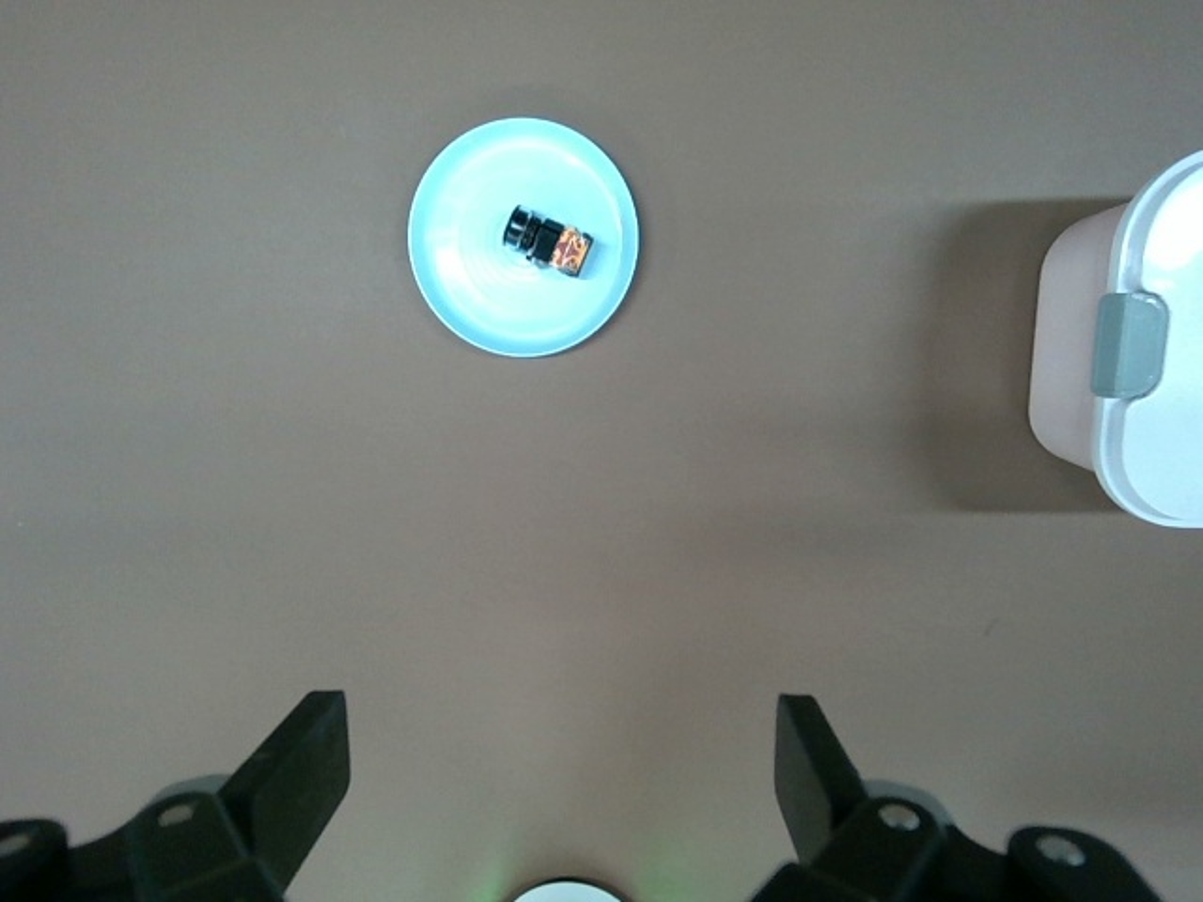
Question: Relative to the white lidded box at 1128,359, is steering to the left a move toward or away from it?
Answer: away from

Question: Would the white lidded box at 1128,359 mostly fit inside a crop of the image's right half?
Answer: yes

